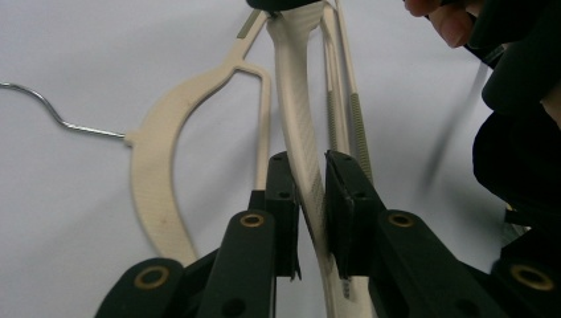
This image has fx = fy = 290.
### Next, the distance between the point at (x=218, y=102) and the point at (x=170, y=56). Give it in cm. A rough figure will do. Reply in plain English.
roughly 4cm

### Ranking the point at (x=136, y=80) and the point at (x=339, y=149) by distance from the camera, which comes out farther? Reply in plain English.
The farther one is the point at (x=339, y=149).

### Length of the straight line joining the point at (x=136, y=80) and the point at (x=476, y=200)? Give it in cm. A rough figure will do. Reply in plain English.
Approximately 26cm.

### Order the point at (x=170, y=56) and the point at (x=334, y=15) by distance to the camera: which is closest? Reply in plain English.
The closer one is the point at (x=170, y=56).

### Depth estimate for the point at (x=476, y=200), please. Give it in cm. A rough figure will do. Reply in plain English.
22cm or so.

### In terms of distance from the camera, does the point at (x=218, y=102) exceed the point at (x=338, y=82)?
No

